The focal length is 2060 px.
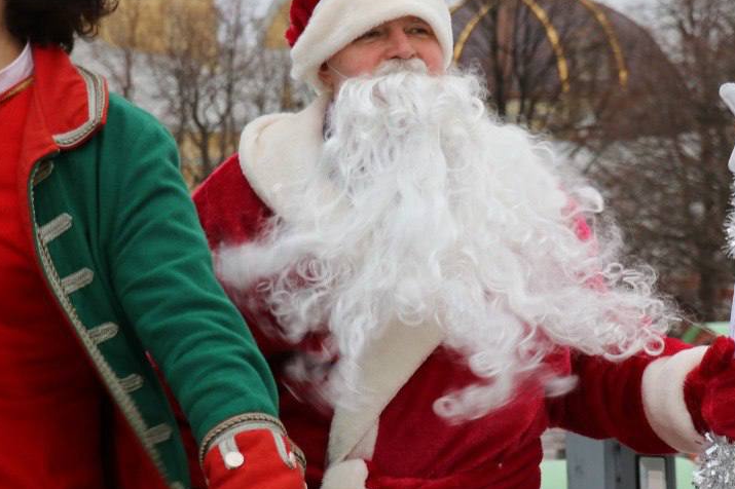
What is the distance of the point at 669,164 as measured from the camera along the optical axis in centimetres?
3283

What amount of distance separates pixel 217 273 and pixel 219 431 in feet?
2.59

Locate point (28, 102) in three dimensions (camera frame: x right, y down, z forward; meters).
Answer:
(-0.49, -0.20, 2.97)

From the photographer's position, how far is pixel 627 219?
32.2 metres

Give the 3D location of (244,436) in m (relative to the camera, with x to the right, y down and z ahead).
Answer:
(-0.16, 0.25, 2.69)

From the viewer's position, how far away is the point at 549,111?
3286cm

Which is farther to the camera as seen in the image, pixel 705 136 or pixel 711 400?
pixel 705 136

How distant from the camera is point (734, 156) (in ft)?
10.6

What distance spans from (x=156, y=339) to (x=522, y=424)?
0.84m

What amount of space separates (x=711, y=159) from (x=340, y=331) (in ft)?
97.5

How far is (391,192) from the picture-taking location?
136 inches

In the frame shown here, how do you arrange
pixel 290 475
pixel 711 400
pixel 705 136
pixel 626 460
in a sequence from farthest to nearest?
pixel 705 136 > pixel 626 460 > pixel 711 400 > pixel 290 475

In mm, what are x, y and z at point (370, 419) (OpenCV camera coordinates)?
(5, 282, 3343)

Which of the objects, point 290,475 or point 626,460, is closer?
point 290,475

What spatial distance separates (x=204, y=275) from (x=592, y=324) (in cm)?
87

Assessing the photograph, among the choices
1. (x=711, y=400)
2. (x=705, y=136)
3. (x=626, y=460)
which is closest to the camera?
(x=711, y=400)

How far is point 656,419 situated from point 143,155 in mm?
1056

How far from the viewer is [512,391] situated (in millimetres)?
3364

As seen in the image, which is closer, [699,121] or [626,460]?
[626,460]

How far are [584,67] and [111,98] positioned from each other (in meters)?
34.5

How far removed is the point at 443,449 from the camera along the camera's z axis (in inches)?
132

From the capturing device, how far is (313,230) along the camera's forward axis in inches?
134

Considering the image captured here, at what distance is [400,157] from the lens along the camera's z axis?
3.49m
